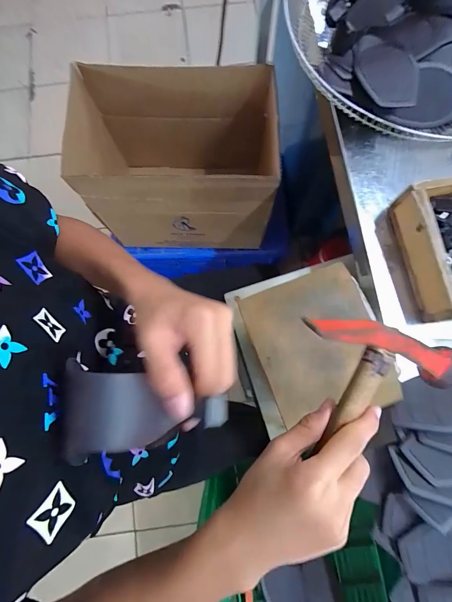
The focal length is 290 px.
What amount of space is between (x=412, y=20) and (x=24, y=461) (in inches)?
27.47

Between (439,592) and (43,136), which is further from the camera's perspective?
(43,136)

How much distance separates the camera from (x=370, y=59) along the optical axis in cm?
43.0

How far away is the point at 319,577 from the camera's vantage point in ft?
1.797

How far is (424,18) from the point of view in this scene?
0.425 metres

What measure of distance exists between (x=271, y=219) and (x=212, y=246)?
0.335 meters

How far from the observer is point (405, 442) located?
35.5cm

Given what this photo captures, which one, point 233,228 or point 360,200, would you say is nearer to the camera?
point 360,200

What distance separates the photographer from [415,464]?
345 mm

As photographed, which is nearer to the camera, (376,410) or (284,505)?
(284,505)

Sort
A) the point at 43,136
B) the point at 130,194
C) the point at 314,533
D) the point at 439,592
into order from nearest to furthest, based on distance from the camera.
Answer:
the point at 314,533, the point at 439,592, the point at 130,194, the point at 43,136

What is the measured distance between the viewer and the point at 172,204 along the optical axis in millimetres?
696

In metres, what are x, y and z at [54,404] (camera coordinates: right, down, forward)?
(-0.139, 0.084, 0.238)

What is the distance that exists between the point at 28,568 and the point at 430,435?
1.324ft

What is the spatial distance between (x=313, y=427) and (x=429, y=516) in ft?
0.751

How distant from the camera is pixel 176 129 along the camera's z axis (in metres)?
0.829

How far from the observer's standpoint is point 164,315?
229 mm

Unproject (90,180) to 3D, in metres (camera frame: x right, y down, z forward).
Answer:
(-0.285, -0.254, 0.617)

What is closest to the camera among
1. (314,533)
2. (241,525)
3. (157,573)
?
(314,533)

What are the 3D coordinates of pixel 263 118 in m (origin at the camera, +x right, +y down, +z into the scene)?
(0.099, -0.483, 0.776)

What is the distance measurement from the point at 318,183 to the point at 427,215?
0.716 metres

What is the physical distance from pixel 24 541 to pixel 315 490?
200 millimetres

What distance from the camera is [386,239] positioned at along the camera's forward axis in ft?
1.405
